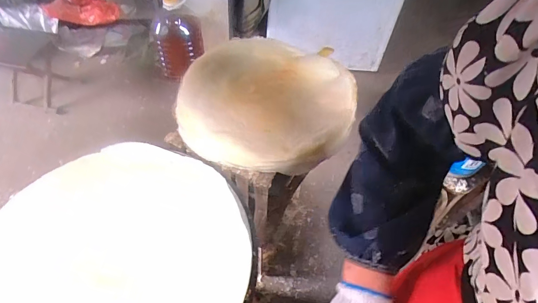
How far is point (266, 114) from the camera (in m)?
0.715
